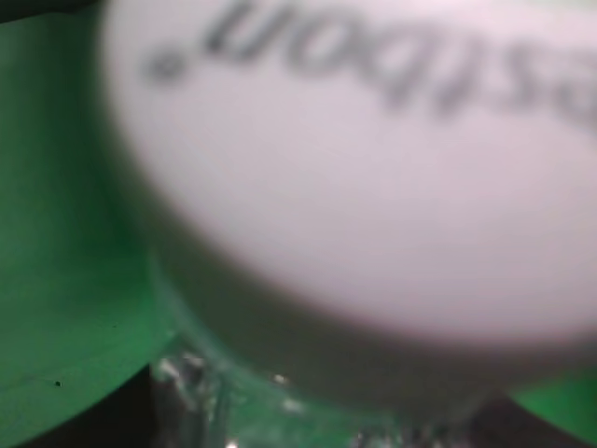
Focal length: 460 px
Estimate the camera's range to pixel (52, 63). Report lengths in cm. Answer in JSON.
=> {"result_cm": 47.4}
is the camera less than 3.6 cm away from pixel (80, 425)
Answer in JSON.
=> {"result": false}
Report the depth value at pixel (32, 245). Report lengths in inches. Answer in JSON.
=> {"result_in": 14.8}
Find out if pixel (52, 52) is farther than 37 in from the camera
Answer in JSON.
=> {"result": false}
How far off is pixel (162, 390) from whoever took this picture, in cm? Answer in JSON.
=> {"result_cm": 7.5}
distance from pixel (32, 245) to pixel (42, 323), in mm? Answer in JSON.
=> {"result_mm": 68}
